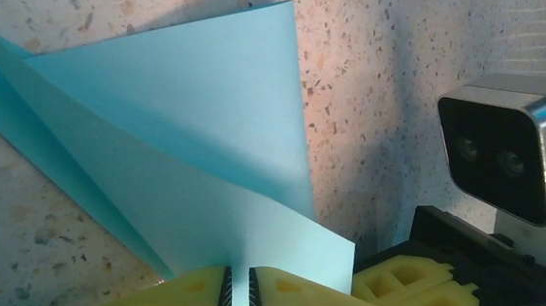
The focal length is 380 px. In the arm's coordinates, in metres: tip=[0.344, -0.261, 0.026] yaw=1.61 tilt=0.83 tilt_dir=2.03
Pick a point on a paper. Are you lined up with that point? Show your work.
Paper: pixel (178, 127)
Where the gripper would land if lowered vertically: (235, 281)
Error right in the image ≈ -0.009 m
Error up in the image ≈ 0.038 m
Image right, in the arm's axes = (cos(yaw), sin(yaw)) = (cos(1.61), sin(1.61)) = (-0.039, 0.999)
Image up, in the arm's axes = (-sin(yaw), cos(yaw)) = (-0.999, -0.039)
Move = error right · image right + error up · image up = -0.009 · (-0.039, 0.999) + 0.038 · (-0.999, -0.039) = (-0.038, -0.010) m
Target = tip + move = (0.344, -0.261) + (-0.038, -0.010) = (0.306, -0.271) m
Length of the move = √((-0.038)² + (-0.010)²) = 0.039 m
Lined up (within 0.02 m)? 0.039 ≥ 0.02, so no
